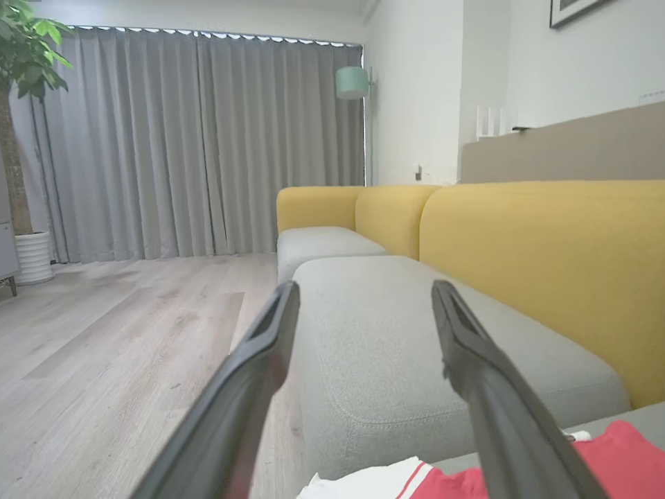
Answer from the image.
**Judging from the image, how far is the garment near (646,465) from the yellow backrest near (598,278)?**
0.45 m.

**the depth at the garment near (646,465)?**
0.30 m.

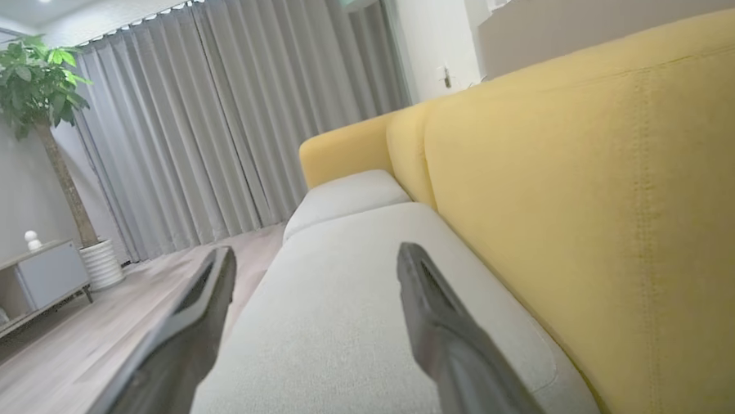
**Judging from the image, how far is the potted tree near (32,96) from pixel (263,69)?**
1.73 m.

**the depth at pixel (12,398)?**
1.42 m.

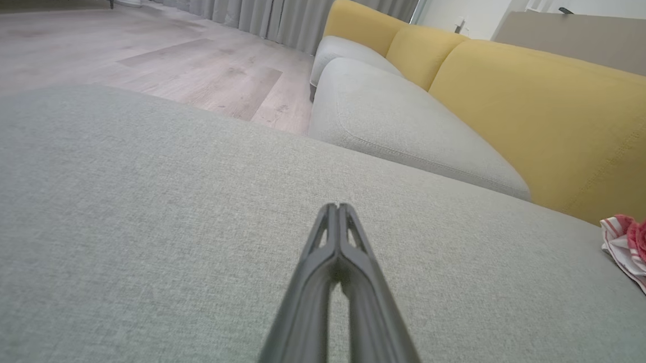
**Judging from the image, how far is pixel (193,92) from pixel (420,268)?**
1.41 m.

**the depth at the yellow backrest near (538,116)?**
0.77 m.

